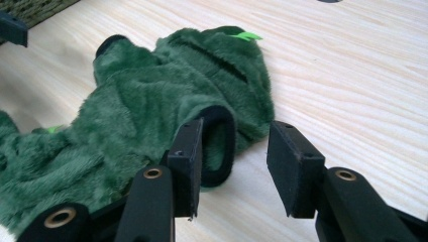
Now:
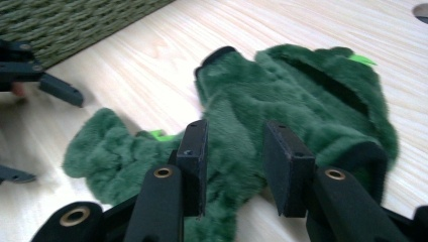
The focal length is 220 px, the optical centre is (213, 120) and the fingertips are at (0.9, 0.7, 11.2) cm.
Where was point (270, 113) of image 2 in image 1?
[148, 93]
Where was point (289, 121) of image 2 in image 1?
[163, 97]
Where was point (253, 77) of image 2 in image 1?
[141, 61]
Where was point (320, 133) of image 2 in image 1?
[184, 105]
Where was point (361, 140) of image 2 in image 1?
[209, 105]
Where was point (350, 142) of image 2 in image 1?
[200, 108]
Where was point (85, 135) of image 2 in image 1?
out of view
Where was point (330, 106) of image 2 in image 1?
[225, 82]
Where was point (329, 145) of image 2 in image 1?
[188, 114]
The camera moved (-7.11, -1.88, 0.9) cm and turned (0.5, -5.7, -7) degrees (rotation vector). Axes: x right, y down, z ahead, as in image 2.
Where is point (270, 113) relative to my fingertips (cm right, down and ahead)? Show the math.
In image 1: (148, 93)
Lens distortion: small
Corrected for the turn = (148, 93) rotated by (-0.5, 5.7, 7) degrees = (175, 89)
Parallax in x = 175 − 270 = -95 px
Pixels from centre = 175 − 213 = -38 px
Depth = (focal length × move right − pixels from centre × move ahead) ÷ parallax = (220 × (-7.11) − (-38) × 0.9) ÷ (-95) = (-1564.2 − (-34.2)) ÷ (-95) = -1530 ÷ (-95) = 16.1 cm
Right of the camera = (x − centre x) × depth ÷ focal length = (270 − 213) × 16.1 ÷ 220 = 4.2 cm
Down from the camera = (y − centre y) × depth ÷ focal length = (113 − 120) × 16.1 ÷ 220 = -0.5 cm
Offset = (right, down, depth) − fingertips = (4.2, -0.5, 16.1) − (0.9, 0.7, 11.2) = (3.3, -1.2, 4.9) cm
Between the fingers? no
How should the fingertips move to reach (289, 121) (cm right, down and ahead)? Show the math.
In image 1: (163, 97)
Lens distortion: small
Corrected for the turn = (163, 97) rotated by (-0.5, 5.7, 7) degrees = (189, 95)
Parallax in x = 189 − 289 = -100 px
Pixels from centre = 189 − 213 = -24 px
Depth = (focal length × move right − pixels from centre × move ahead) ÷ parallax = (220 × (-7.11) − (-24) × 0.9) ÷ (-100) = (-1564.2 − (-21.6)) ÷ (-100) = -1542.6 ÷ (-100) = 15.4 cm
Right of the camera = (x − centre x) × depth ÷ focal length = (289 − 213) × 15.4 ÷ 220 = 5.3 cm
Down from the camera = (y − centre y) × depth ÷ focal length = (121 − 120) × 15.4 ÷ 220 = 0.1 cm
Offset = (right, down, depth) − fingertips = (5.3, 0.1, 15.4) − (0.9, 0.7, 11.2) = (4.4, -0.6, 4.2) cm
Between the fingers? no
